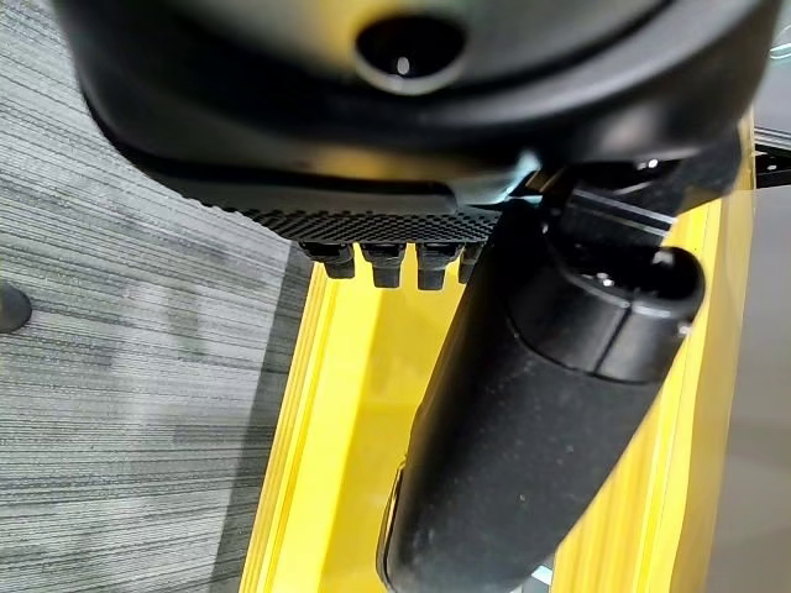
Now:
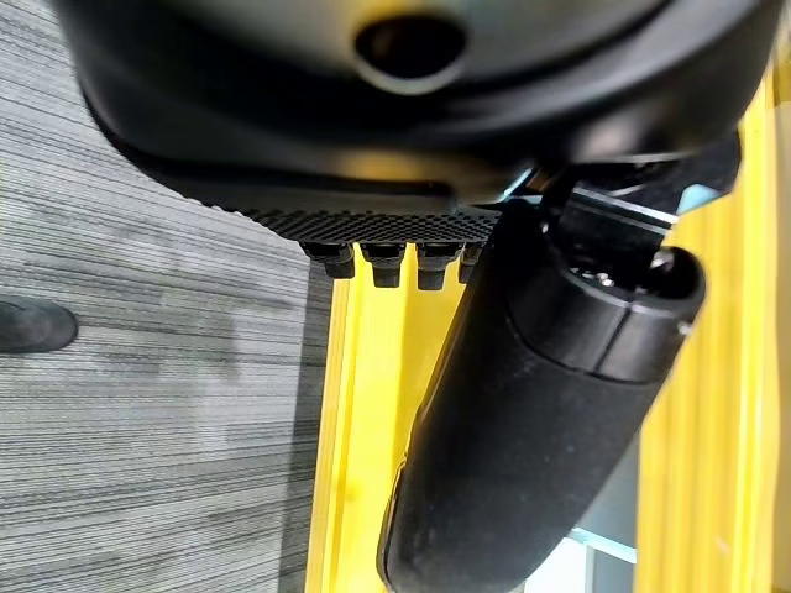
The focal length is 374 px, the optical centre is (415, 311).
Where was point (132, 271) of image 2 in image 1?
[97, 259]
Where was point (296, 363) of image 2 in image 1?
[256, 368]
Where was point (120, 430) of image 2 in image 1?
[62, 421]
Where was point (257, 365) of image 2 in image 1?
[217, 367]
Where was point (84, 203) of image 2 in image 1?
[56, 185]
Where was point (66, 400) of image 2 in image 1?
[9, 386]
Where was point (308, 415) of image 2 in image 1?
[262, 422]
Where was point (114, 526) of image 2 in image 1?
[43, 520]
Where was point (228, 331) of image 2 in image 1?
[190, 330]
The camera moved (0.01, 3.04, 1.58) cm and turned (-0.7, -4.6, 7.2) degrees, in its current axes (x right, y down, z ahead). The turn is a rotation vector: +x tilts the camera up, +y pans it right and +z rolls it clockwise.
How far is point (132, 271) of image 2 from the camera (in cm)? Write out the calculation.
Match in image 1: (97, 259)
Lens distortion: small
With the camera's turn undone = (97, 259) rotated by (0.7, 4.6, -7.2) degrees = (141, 294)
Shift in y = 294 − 271 = 23 px
Pixels from centre = 294 − 311 = -17 px
Depth = (focal length × move down − pixels from centre × move ahead) ÷ shift = (374 × 3.04 − (-17) × 1.58) ÷ 23 = (1136.96 − (-26.86)) ÷ 23 = 1163.82 ÷ 23 = 50.6 cm
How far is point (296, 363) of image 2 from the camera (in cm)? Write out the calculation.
Match in image 1: (256, 368)
Lens distortion: small
With the camera's turn undone = (256, 368) rotated by (0.7, 4.6, -7.2) degrees = (298, 379)
Shift in y = 379 − 363 = 16 px
Pixels from centre = 379 − 311 = 68 px
Depth = (focal length × move down − pixels from centre × move ahead) ÷ shift = (374 × 3.04 − 68 × 1.58) ÷ 16 = (1136.96 − 107.44) ÷ 16 = 1029.52 ÷ 16 = 64.3 cm
